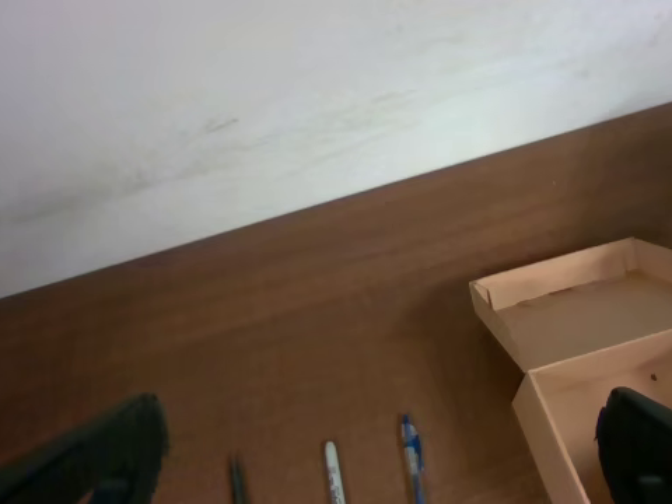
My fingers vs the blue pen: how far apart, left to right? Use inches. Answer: right by 1.0
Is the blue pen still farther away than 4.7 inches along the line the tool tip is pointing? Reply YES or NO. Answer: YES.
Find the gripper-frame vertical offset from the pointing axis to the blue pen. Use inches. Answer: down by 11.7
